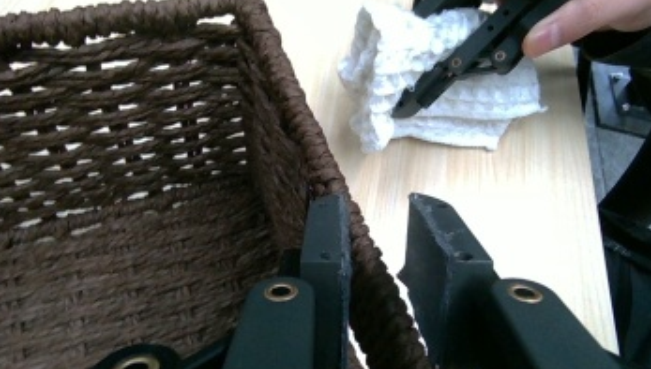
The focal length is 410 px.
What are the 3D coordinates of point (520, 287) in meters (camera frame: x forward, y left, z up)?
(0.068, -0.034, -0.018)

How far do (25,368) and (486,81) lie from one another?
0.941 feet

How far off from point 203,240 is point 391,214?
0.367 feet

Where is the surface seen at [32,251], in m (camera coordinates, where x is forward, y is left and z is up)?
(0.213, 0.150, -0.035)

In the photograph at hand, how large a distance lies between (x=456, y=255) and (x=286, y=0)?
325 millimetres

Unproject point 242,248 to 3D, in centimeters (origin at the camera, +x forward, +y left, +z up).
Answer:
(22.2, 4.5, -3.5)

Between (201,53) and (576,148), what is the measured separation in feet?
0.884

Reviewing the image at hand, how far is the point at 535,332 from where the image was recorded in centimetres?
5.8

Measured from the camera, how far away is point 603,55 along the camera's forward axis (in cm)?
26.3

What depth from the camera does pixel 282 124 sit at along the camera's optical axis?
148mm

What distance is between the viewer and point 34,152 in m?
0.188

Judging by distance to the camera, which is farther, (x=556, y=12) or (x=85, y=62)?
(x=556, y=12)

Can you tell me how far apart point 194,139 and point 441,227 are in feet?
0.532

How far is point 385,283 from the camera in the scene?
0.292 feet

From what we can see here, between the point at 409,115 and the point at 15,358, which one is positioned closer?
the point at 15,358

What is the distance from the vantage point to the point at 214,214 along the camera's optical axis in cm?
23.1

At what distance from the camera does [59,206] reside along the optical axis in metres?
0.216

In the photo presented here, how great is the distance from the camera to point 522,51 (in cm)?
20.7

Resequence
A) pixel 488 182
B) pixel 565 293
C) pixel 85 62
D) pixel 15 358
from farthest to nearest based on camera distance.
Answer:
pixel 488 182 > pixel 565 293 > pixel 15 358 > pixel 85 62

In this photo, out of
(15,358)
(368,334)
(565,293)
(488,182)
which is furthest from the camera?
(488,182)

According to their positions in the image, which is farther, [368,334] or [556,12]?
[556,12]

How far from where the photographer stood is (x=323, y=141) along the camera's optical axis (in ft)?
0.413

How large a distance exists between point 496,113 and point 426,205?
192 millimetres
